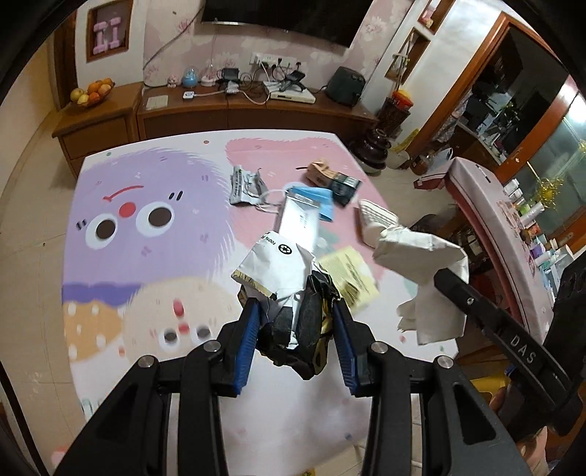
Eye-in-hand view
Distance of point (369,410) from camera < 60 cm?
yes

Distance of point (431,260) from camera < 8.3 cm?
no

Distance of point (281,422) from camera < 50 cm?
yes

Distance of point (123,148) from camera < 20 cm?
no

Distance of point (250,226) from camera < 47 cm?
yes

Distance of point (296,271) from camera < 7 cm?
no

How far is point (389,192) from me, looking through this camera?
166.8 cm

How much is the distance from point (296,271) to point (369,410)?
29.2 cm

